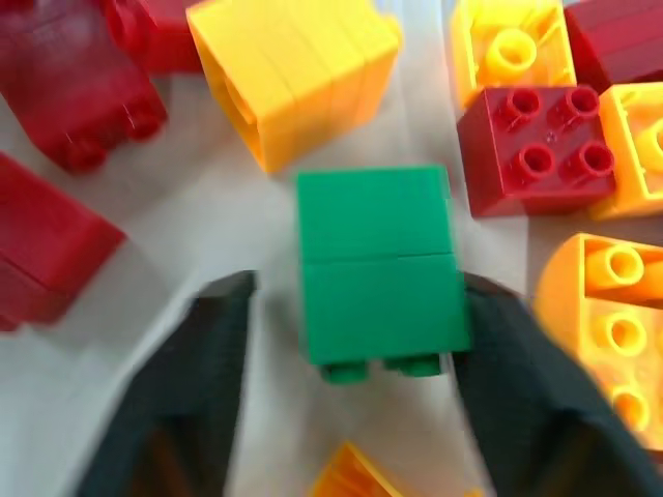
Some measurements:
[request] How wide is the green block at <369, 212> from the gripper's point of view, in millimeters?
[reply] ~19 mm.
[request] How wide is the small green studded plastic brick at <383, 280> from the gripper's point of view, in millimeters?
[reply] ~32 mm.
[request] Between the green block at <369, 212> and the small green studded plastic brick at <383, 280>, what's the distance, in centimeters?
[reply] ~1.5 cm.
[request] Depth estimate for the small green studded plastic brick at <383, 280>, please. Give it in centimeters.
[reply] ~8.2 cm.
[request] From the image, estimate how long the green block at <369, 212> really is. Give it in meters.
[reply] ~0.032 m.
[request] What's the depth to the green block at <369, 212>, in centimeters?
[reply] ~8.7 cm.
